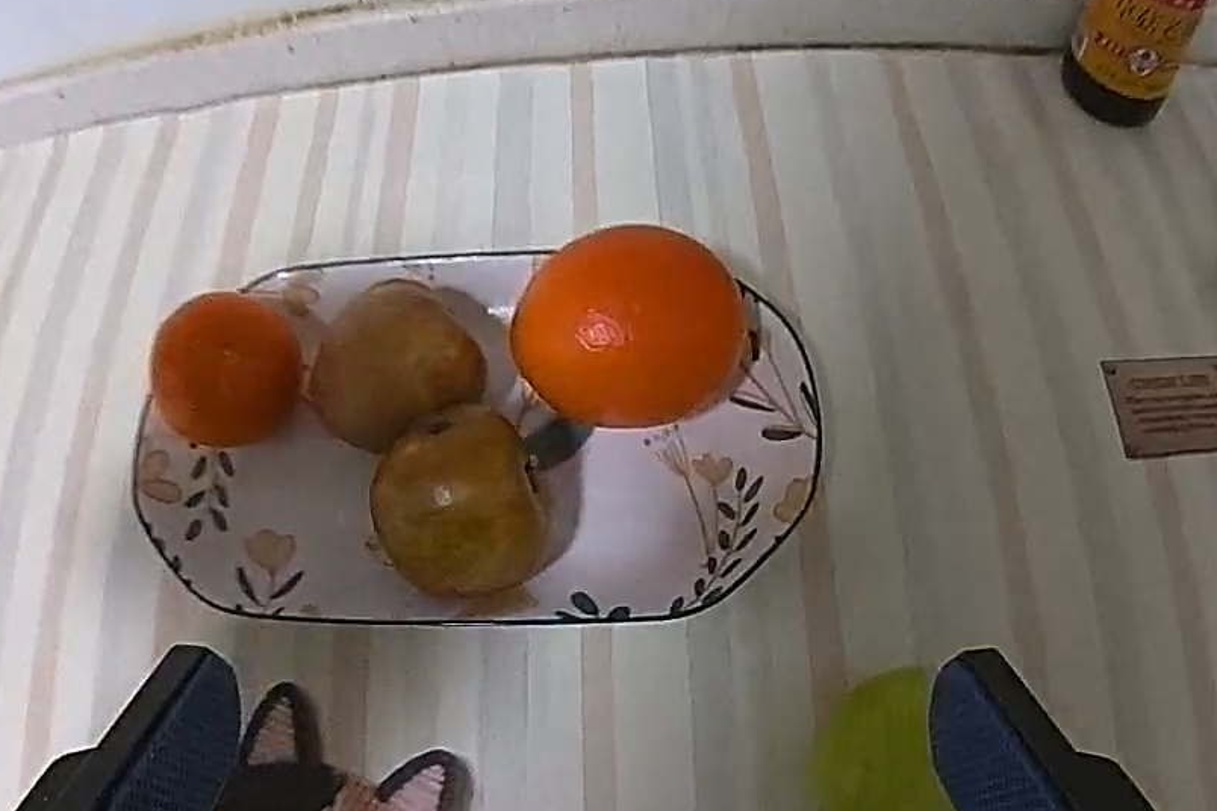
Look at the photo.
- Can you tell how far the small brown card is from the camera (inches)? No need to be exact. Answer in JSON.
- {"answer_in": 14}
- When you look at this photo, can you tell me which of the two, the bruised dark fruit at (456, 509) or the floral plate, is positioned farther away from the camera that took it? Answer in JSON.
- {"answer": "floral plate"}
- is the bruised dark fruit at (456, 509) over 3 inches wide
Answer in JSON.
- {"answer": false}
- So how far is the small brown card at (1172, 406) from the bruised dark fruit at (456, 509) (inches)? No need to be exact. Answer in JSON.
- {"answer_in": 12}
